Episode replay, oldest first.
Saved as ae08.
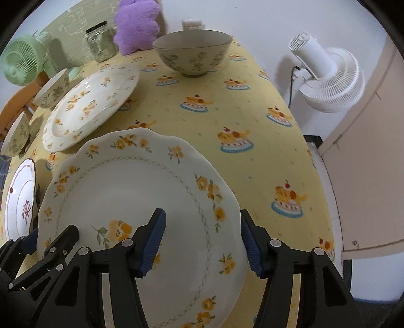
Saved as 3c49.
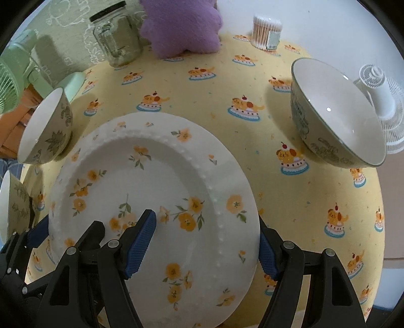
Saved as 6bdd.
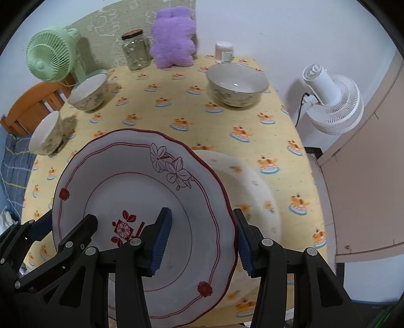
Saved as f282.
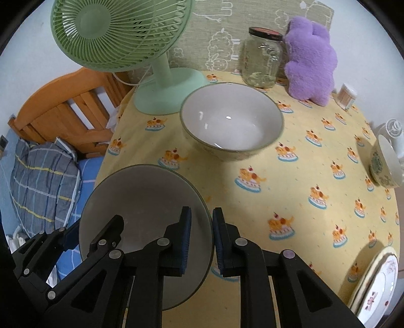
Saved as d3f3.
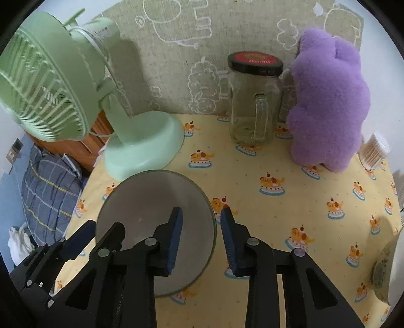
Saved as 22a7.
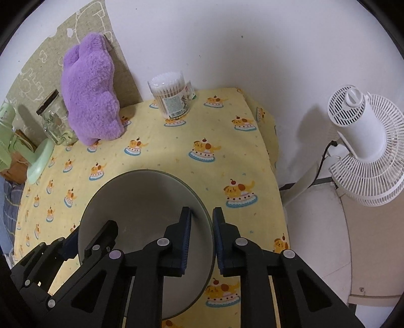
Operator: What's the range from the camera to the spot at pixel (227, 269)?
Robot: 64mm
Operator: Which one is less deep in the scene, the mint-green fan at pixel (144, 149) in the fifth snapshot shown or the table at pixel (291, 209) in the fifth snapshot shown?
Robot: The table
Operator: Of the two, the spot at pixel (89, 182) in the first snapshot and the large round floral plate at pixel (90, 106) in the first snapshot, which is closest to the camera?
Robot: The spot at pixel (89, 182) in the first snapshot
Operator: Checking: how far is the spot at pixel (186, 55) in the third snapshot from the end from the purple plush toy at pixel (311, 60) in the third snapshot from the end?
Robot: 295mm
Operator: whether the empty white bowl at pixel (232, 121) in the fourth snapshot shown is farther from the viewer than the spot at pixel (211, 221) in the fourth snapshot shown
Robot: Yes
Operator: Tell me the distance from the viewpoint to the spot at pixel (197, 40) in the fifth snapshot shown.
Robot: 182mm
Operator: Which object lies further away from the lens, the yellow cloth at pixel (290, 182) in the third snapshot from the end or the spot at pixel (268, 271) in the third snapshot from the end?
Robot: The yellow cloth at pixel (290, 182) in the third snapshot from the end
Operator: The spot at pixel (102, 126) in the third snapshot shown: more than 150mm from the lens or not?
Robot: Yes
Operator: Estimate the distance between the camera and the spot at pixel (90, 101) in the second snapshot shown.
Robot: 199mm
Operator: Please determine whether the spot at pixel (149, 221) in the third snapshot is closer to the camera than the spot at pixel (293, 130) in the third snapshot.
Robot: Yes
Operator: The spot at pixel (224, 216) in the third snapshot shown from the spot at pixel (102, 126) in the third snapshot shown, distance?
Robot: 340mm
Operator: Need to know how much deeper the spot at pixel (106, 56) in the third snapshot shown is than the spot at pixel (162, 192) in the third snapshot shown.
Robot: 260mm
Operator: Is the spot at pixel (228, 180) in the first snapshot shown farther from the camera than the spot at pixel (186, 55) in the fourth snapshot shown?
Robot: No
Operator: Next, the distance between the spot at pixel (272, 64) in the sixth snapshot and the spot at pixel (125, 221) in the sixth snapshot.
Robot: 369mm
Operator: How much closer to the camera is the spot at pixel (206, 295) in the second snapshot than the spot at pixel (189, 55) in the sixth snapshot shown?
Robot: 148mm
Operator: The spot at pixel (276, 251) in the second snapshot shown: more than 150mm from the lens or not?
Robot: No
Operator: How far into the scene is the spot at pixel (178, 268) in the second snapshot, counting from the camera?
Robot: 110mm
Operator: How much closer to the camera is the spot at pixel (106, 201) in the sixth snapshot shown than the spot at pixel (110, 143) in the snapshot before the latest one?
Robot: 150mm
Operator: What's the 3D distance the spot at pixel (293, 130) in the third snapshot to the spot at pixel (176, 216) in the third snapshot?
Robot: 304mm
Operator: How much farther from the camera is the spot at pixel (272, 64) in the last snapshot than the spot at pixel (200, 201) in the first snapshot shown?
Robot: 119mm
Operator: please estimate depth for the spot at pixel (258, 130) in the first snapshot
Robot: 173mm
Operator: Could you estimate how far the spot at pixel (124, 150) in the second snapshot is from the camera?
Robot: 130mm
